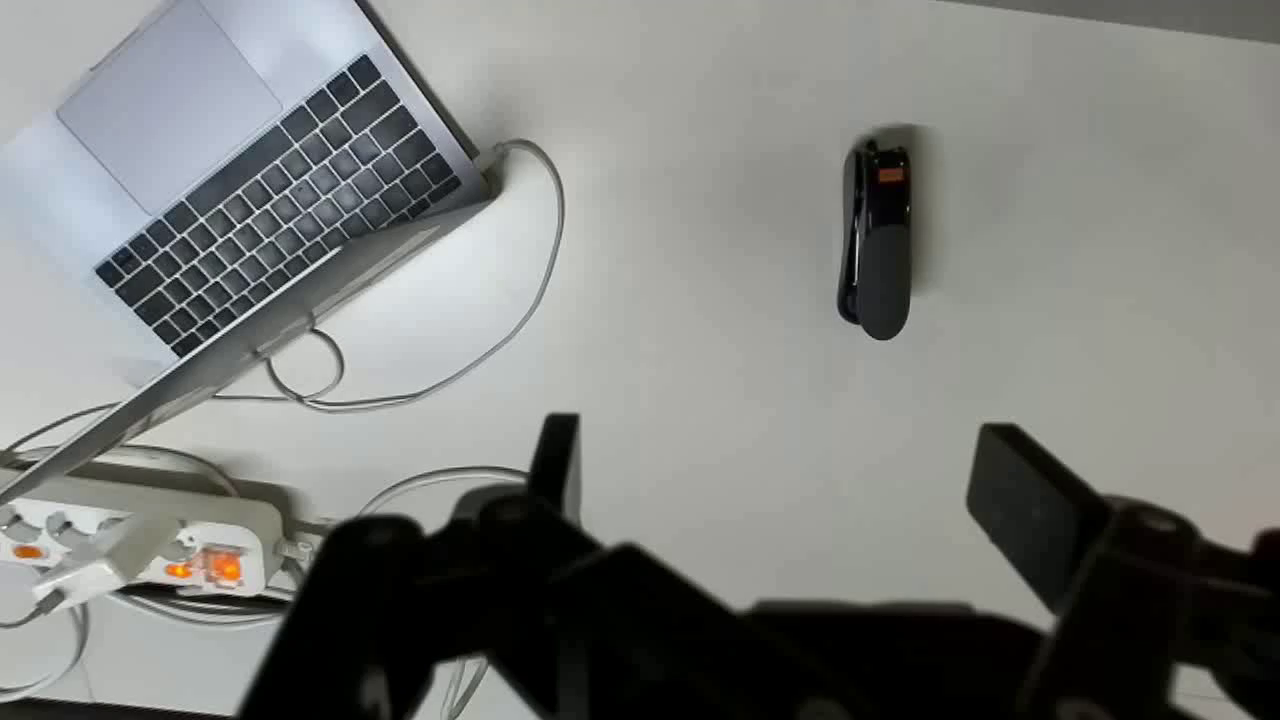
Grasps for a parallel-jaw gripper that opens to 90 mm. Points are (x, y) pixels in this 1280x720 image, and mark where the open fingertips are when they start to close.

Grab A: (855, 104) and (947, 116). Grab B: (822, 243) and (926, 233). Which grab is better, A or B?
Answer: B

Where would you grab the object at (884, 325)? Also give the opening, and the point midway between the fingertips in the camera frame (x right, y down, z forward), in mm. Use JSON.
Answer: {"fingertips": [[835, 246], [914, 241]], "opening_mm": 54, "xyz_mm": [160, -83, 510]}

